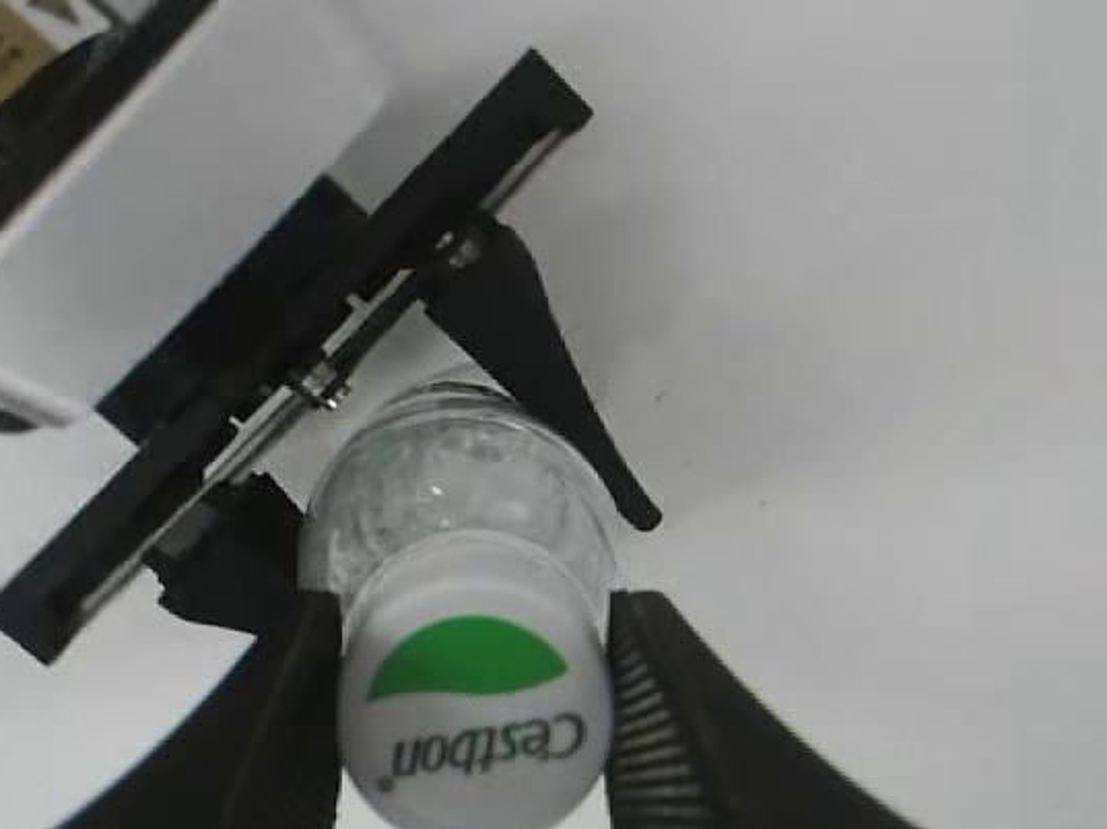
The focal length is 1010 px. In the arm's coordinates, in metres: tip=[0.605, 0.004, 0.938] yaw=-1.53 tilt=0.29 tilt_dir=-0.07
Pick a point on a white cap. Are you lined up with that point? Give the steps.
White cap: pixel (473, 712)
Spot straight below the gripper: (477, 669)
Error right in the picture ≈ -0.002 m
Error up in the picture ≈ 0.001 m
Picture right, in the arm's axes = (cos(yaw), sin(yaw)) = (cos(-1.53), sin(-1.53)) = (0.041, -0.999)
Picture up, in the arm's axes = (-sin(yaw), cos(yaw)) = (0.999, 0.041)
Move = error right × picture right + error up × picture up = -0.002 × (0.041, -0.999) + 0.001 × (0.999, 0.041) = (0.001, 0.002) m
Goal = tip + move = (0.605, 0.004) + (0.001, 0.002) = (0.606, 0.006) m
Distance to move = √(0.001² + 0.002²) = 0.002 m
Lined up (within 0.02 m)? 0.002 < 0.02, so yes
